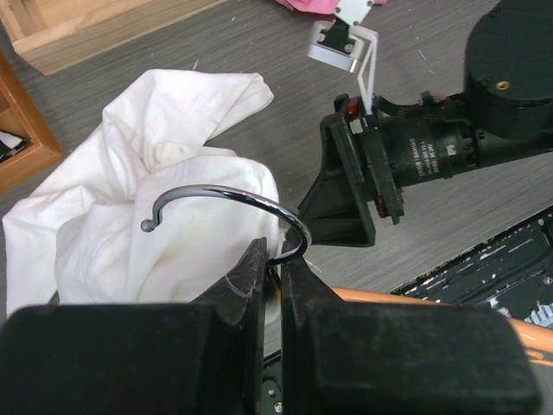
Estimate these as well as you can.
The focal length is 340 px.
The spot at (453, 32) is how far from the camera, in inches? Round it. approximately 19 inches
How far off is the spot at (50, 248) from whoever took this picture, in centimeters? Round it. approximately 39 centimeters
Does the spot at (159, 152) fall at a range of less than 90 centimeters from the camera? yes
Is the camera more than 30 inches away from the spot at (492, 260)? no
